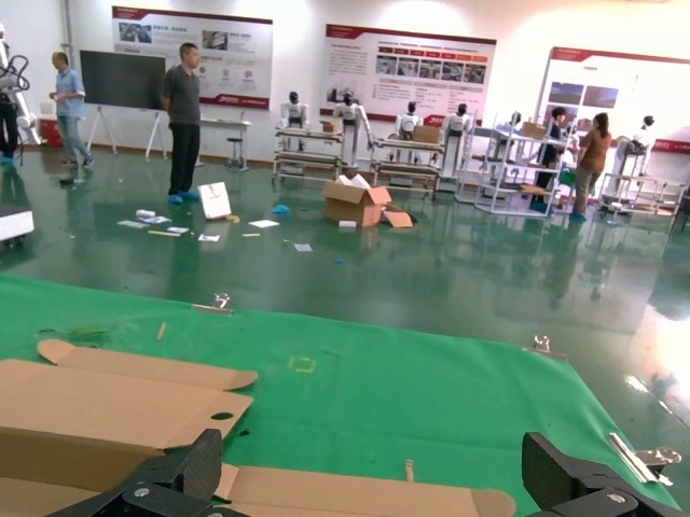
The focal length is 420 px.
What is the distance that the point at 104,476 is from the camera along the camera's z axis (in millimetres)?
387

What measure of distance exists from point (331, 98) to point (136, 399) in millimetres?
5776

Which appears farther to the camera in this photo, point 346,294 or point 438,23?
point 438,23

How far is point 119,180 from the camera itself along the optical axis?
4833mm

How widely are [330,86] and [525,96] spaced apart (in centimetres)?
249.5

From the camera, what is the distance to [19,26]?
5.147 metres

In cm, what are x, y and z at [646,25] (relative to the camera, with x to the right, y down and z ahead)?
(329.5, -260.5, 460.4)

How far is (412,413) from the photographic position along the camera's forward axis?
21.52 inches

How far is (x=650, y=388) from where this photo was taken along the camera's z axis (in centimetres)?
194.6

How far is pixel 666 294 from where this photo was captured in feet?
10.371

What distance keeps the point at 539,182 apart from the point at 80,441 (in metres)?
5.587

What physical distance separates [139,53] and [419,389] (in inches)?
256.91

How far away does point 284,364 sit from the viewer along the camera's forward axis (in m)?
0.621

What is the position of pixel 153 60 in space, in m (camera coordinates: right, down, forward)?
(-2.614, -2.711, 5.648)

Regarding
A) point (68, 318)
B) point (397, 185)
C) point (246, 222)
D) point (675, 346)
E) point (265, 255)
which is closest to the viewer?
point (68, 318)

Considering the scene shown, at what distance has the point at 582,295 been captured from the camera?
298.7cm

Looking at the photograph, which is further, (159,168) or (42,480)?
(159,168)

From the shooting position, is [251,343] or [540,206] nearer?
[251,343]

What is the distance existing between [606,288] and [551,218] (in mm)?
1887

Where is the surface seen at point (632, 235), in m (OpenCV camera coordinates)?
(3.078, -0.282, 4.518)

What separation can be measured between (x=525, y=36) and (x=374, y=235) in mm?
3122

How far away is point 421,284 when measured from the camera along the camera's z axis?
3.077 metres

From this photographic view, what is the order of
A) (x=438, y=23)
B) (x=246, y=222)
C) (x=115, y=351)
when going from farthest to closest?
1. (x=438, y=23)
2. (x=246, y=222)
3. (x=115, y=351)
